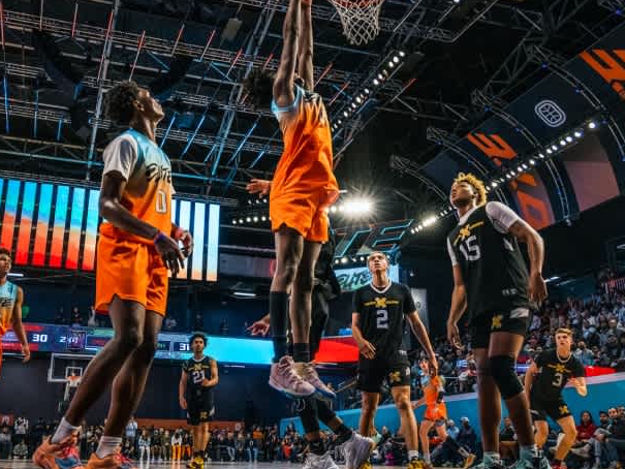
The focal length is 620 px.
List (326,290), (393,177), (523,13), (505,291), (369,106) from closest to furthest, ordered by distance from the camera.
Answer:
(505,291), (326,290), (523,13), (369,106), (393,177)

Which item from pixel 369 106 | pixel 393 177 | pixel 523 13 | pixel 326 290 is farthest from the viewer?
pixel 393 177

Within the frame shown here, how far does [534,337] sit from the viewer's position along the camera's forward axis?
16.2m

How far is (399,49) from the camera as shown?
44.2ft

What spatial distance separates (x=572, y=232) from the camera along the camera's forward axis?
20318mm

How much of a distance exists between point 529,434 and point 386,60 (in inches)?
442

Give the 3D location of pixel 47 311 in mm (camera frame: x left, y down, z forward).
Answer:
(10330, 2998, 23222)

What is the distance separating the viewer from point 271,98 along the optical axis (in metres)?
3.68

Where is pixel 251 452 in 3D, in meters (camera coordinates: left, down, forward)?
(1.92, 6.75, 19.21)

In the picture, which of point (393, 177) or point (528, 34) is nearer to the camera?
point (528, 34)

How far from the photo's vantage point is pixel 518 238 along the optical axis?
13.5 ft

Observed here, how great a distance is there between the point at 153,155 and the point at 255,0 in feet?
34.1

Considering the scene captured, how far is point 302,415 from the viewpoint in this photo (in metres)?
3.89

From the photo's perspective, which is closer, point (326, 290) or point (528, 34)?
point (326, 290)

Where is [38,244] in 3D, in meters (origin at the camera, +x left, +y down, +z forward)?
(8.55, 0.31, 18.57)

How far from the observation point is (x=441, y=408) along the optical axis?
10.4 m

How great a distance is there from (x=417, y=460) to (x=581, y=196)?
12.8 meters

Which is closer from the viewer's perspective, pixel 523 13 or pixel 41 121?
pixel 523 13

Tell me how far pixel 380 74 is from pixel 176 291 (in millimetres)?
13501

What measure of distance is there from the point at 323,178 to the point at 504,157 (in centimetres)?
1387

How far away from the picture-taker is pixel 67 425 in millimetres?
2947

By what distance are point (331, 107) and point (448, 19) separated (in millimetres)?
4329

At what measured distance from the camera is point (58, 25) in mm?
13335
